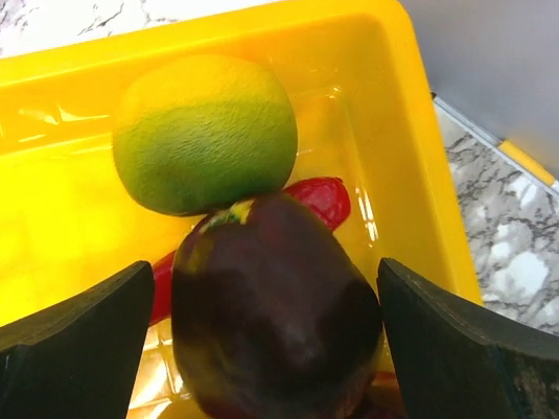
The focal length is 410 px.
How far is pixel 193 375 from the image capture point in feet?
0.42

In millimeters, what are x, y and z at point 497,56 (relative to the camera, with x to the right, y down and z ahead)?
(106, -74, 198)

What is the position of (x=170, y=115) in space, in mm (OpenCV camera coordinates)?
(-37, -32, 141)

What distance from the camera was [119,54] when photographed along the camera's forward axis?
5.80 inches

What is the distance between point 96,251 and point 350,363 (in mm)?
141

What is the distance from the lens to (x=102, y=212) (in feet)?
0.66

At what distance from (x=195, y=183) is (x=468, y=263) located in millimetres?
103

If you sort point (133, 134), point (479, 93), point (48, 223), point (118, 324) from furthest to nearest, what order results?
point (479, 93), point (48, 223), point (133, 134), point (118, 324)

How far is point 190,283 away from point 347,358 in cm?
5.1

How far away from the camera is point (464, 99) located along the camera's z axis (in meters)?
0.23

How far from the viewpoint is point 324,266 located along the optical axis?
120 mm

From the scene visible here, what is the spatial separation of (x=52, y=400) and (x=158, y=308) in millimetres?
87

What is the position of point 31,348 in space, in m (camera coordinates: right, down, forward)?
(-0.047, 0.027, 0.077)

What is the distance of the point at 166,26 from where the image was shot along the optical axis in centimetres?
15.0

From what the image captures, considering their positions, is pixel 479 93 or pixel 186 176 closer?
pixel 186 176

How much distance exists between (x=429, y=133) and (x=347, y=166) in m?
0.06

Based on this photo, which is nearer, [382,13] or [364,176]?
[382,13]

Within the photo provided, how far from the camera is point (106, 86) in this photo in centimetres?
16.0

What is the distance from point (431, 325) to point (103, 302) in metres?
0.08

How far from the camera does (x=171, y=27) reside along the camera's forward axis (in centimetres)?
15.0

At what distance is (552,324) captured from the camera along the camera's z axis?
21.0 centimetres

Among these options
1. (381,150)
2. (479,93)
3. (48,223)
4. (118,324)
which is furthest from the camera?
(479,93)

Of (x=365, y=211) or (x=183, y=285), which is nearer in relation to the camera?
(x=183, y=285)
